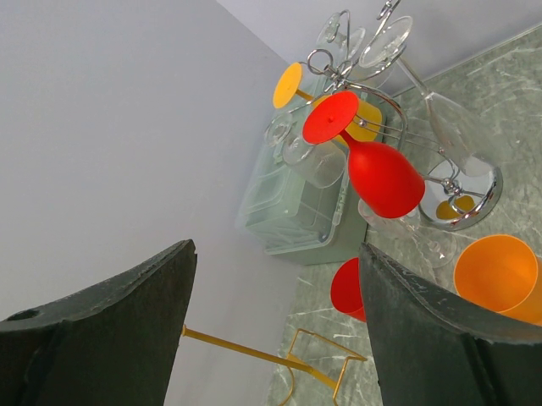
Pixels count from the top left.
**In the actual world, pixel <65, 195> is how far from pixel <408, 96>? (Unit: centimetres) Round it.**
77 centimetres

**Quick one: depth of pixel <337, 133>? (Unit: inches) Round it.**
15 inches

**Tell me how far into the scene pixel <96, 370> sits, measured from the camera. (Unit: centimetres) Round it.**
8 centimetres

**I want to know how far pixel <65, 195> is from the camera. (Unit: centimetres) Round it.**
65 centimetres

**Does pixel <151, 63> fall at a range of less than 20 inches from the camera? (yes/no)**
no

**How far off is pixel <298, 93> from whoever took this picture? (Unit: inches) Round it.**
21 inches

